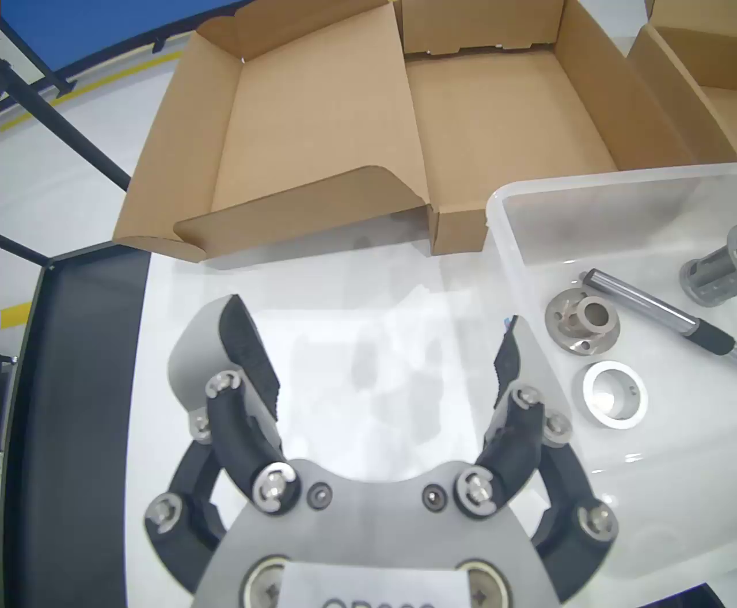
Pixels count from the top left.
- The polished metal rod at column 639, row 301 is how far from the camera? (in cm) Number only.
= 21.9
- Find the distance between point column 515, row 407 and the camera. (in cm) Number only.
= 8.1
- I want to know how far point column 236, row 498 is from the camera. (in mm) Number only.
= 210
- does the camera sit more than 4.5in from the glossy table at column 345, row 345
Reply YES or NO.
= YES.
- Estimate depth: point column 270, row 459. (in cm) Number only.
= 7.0
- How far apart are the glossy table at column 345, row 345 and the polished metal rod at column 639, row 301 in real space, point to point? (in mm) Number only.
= 252
